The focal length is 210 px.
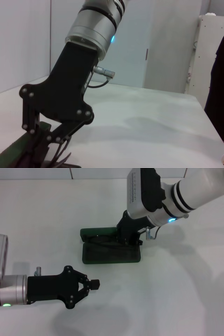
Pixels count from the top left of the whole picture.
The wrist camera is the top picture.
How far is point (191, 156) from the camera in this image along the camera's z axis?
38.9 cm

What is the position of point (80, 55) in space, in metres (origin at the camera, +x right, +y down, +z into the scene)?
(-0.038, -0.039, 0.276)

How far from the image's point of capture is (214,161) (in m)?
0.38

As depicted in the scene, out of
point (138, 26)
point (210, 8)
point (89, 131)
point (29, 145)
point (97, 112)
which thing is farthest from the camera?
point (210, 8)

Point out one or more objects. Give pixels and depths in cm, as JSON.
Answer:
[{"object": "case", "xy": [14, 150], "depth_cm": 22.7}]

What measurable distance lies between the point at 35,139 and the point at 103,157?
0.491 feet

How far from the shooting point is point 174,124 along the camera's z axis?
0.52m

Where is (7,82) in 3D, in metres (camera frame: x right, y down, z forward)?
(-0.304, -0.007, 0.639)

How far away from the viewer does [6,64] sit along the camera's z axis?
0.62 metres

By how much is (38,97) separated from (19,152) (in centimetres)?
6.4

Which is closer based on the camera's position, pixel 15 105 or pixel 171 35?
pixel 15 105

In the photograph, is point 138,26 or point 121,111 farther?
point 138,26

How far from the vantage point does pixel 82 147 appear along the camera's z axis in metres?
0.39

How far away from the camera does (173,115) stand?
578 millimetres

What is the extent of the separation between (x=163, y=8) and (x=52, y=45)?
1076 mm

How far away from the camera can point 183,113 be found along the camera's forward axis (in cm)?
59.0

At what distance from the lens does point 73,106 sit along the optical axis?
0.25m

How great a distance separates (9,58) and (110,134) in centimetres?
39.4
